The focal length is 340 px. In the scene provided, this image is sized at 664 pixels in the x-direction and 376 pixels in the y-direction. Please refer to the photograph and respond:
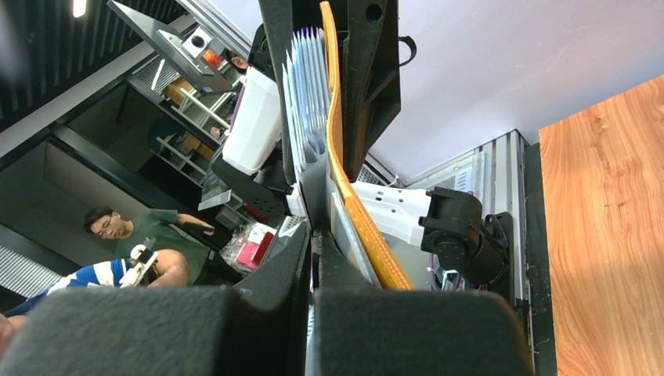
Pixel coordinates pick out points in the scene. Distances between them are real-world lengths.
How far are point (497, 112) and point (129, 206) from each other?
416.1cm

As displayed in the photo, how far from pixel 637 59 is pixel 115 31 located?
4549 millimetres

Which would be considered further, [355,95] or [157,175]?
[157,175]

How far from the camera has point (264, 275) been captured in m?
0.088

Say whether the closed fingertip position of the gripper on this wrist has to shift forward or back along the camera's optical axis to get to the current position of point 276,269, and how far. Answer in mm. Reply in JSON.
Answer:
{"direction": "back", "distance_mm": 57}

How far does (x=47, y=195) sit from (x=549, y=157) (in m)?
4.754

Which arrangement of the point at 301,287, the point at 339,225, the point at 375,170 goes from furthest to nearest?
the point at 375,170 → the point at 339,225 → the point at 301,287

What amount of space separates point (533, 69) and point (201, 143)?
4454mm

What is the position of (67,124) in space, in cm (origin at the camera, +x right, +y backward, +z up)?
(-284.6, -363.5, 67.4)

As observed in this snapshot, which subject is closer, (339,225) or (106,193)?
(339,225)

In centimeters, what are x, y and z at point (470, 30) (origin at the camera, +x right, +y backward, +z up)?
(23.4, -55.2, 25.6)

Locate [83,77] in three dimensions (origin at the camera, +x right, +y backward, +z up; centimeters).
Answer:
(-271.5, -368.9, 120.4)

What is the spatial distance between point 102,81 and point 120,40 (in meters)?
0.536

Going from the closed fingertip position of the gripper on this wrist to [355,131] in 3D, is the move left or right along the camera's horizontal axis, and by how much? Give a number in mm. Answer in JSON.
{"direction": "right", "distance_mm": 19}

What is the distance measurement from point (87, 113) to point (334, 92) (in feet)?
15.477

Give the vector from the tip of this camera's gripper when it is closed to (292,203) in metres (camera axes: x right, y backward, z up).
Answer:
(-0.046, -0.332, -0.005)

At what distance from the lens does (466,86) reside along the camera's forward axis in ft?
2.044

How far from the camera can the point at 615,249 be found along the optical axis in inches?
14.93

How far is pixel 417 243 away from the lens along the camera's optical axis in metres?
0.434

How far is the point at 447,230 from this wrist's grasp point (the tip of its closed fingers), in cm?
30.6

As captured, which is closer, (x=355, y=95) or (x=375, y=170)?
(x=355, y=95)

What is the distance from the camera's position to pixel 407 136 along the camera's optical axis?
0.749 metres

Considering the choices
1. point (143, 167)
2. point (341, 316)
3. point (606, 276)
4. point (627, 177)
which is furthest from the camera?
point (143, 167)

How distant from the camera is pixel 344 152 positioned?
16.4 cm

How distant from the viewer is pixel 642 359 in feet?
1.003

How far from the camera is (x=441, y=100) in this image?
0.660m

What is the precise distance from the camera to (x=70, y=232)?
365.8cm
